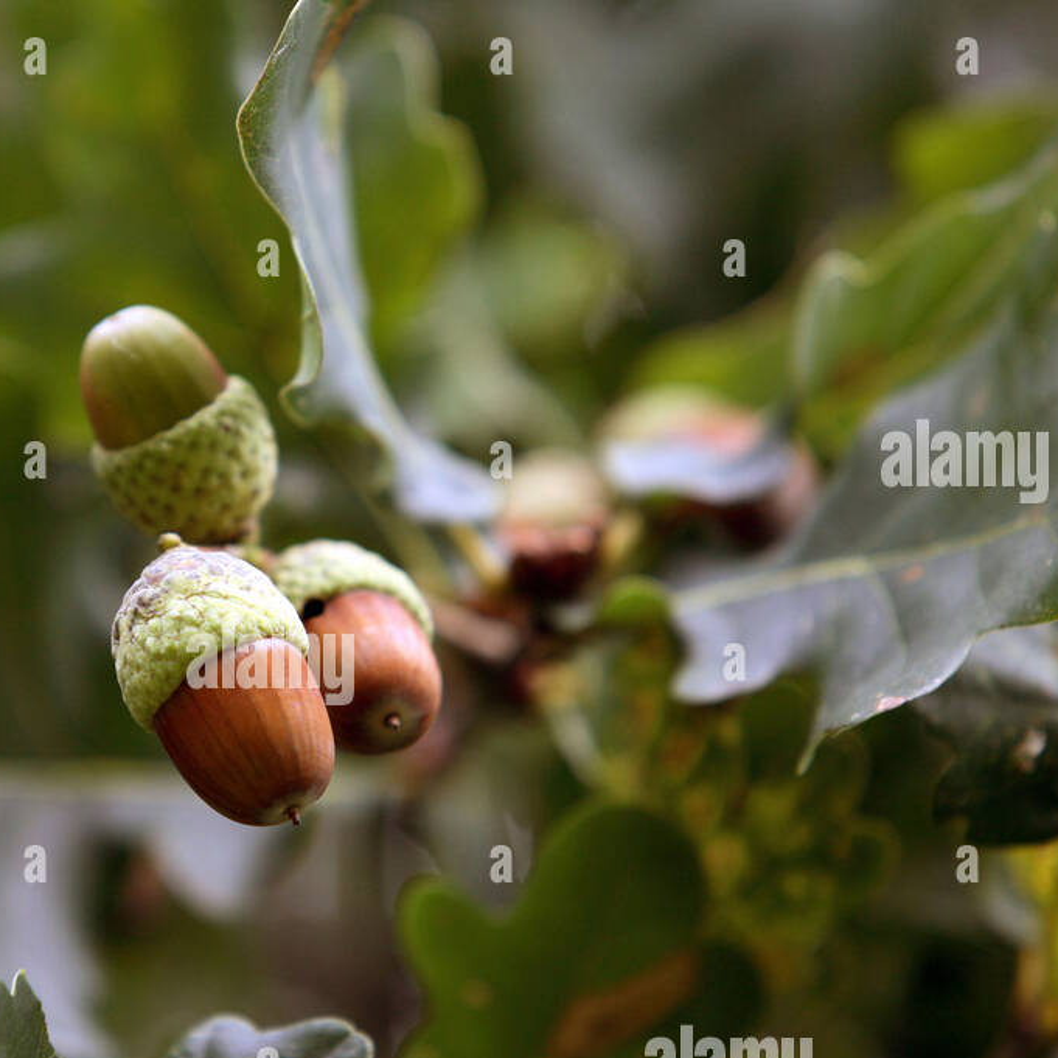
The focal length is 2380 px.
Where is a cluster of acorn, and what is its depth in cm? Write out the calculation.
Location: (238, 586)
Endpoints: (117, 316), (328, 780)
Apparent size = sqrt((328 - 117)**2 + (780 - 316)**2) = 510 px
True size ~ 4.3 cm
Distance from the camera = focal length * true size / apparent size = 2380 * 4.3 / 510 = 20.1 cm
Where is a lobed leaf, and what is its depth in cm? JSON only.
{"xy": [957, 542], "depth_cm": 21.7}
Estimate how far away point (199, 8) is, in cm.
28.1
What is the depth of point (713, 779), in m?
0.25
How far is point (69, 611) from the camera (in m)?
0.28
